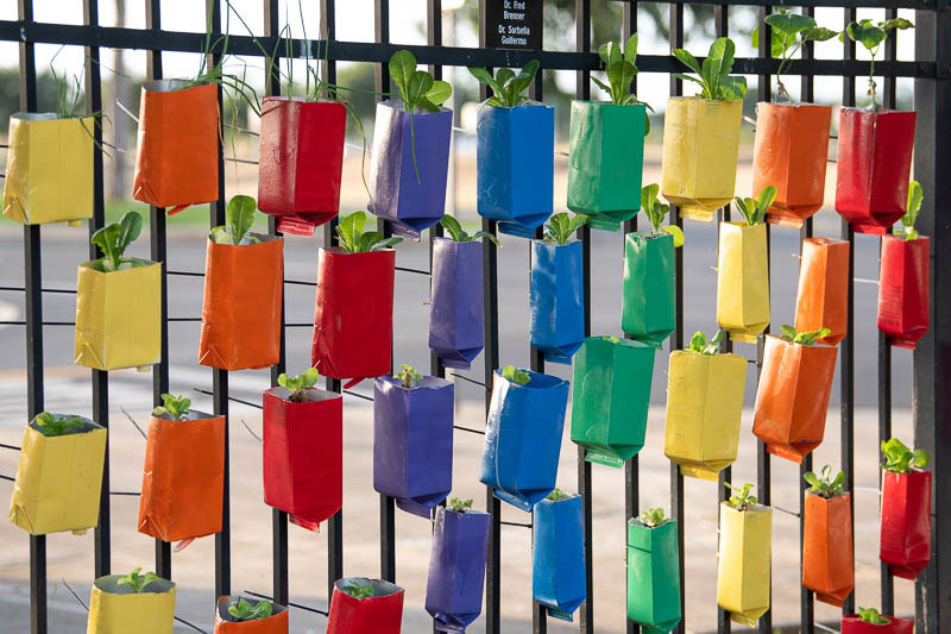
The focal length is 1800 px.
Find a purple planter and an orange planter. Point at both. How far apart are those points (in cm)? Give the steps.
Purple planter: pixel (457, 302), depth ≈ 247.1 cm
Orange planter: pixel (243, 305), depth ≈ 234.0 cm
Difference in the image plane ≈ 27.7 cm
Depth difference = 247.1 − 234.0 = 13.1 cm
Distance = √(difference in the image plane² + depth difference²) = √(27.7² + 13.1²) = 30.6 cm
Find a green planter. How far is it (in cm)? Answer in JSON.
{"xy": [611, 397], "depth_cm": 256.9}
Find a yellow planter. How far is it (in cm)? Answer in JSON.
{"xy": [704, 412], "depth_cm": 268.6}
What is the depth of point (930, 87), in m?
2.990
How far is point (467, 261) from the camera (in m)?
2.472
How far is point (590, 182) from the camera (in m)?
2.542
